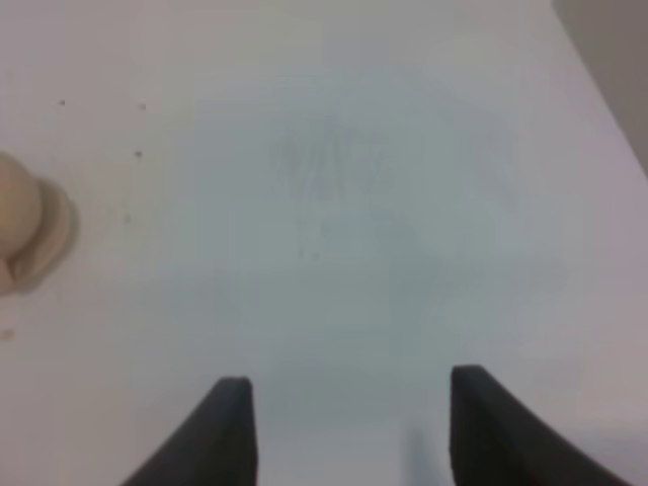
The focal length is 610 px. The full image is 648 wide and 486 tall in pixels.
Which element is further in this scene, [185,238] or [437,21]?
[437,21]

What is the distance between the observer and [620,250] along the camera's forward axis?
0.481m

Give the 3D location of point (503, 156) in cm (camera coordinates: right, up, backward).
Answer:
(15.4, 7.6, -53.7)

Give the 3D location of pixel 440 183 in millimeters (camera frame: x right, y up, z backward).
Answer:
(95, 50, -513)

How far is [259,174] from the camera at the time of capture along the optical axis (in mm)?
504

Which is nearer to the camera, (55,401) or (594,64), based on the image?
(55,401)

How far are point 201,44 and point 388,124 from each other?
0.678ft

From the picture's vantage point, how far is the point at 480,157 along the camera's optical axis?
0.534 meters

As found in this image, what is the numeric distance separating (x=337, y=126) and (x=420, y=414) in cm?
26.6

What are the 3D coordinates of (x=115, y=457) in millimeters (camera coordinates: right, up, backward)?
(-33, -34, -98)

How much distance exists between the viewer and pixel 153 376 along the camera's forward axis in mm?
398

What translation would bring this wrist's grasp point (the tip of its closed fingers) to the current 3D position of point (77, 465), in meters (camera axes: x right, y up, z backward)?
(-0.038, -0.001, 0.032)

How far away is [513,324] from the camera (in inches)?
17.13

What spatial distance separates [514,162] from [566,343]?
17.4 centimetres

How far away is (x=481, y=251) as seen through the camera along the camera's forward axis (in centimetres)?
47.3

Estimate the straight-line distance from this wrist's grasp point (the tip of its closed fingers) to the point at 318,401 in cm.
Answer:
28.2

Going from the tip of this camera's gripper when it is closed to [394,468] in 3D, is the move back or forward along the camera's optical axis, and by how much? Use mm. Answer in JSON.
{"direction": "forward", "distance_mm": 251}

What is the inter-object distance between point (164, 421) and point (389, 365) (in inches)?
5.78

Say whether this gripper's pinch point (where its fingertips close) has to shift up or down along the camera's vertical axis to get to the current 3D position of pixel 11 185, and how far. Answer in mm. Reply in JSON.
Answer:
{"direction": "up", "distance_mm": 69}

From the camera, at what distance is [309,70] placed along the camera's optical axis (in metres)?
0.589

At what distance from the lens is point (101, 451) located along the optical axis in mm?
93

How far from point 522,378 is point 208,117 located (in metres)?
0.335

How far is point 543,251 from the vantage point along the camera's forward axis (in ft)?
1.562

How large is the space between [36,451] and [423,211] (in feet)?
1.037
